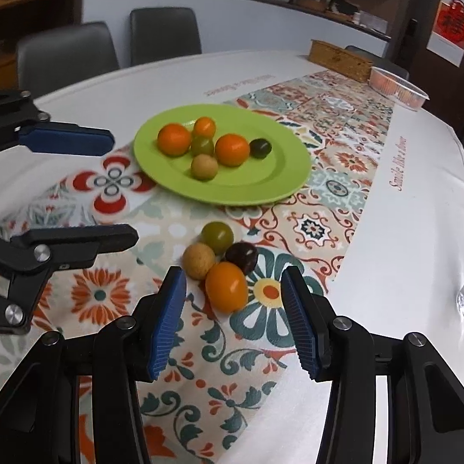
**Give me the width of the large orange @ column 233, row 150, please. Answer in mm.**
I'd estimate 38 mm.

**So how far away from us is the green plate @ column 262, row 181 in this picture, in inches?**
About 11.5 in.

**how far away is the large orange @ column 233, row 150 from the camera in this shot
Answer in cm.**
Around 28.8 cm.

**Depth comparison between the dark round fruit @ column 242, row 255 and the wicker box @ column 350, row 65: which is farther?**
My answer is the wicker box.

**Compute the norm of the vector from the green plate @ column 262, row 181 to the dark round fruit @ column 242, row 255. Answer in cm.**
The distance is about 11.6 cm.

